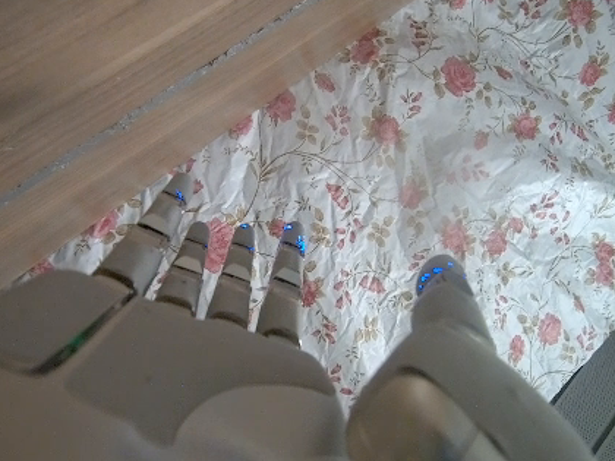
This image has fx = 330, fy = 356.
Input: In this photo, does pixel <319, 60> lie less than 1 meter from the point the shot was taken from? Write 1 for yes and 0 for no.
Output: 1
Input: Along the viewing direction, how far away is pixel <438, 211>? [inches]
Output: 26.7 inches or so.
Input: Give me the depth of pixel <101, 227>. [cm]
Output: 47.6 centimeters or so.
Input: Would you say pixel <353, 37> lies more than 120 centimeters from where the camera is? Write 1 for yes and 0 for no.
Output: 0
